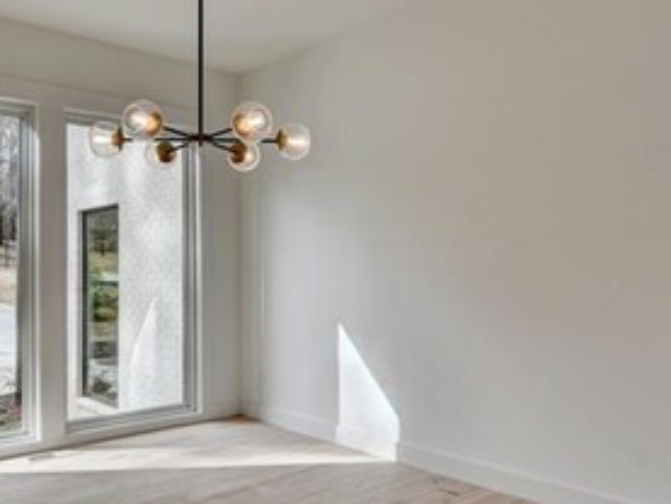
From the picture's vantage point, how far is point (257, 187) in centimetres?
535

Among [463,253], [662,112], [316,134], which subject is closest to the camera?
[662,112]

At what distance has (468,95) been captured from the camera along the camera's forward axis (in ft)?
12.9

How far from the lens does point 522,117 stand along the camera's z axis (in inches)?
146

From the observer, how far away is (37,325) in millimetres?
4220

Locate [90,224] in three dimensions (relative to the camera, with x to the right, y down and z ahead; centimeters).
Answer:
(-179, -20, 472)

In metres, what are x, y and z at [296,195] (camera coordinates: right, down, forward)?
(-0.31, -0.42, 4.98)

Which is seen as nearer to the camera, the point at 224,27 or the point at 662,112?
the point at 662,112

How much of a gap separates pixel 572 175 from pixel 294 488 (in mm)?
2213

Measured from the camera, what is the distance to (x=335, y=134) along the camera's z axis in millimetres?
4691

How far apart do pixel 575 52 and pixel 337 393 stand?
8.47 feet

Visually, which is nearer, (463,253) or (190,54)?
(463,253)

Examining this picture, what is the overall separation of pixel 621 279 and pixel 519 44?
4.46 feet

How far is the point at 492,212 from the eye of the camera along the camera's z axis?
150 inches

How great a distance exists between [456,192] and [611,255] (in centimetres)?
96

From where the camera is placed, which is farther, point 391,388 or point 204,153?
point 204,153

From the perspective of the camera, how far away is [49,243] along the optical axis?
14.0ft

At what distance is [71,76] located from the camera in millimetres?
4481

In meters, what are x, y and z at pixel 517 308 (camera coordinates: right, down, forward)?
(0.96, 0.31, 3.69)

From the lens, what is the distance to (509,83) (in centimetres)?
375

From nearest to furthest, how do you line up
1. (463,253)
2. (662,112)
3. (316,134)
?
(662,112)
(463,253)
(316,134)

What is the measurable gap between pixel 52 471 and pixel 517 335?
2.81 m

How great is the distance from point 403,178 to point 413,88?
0.55 metres
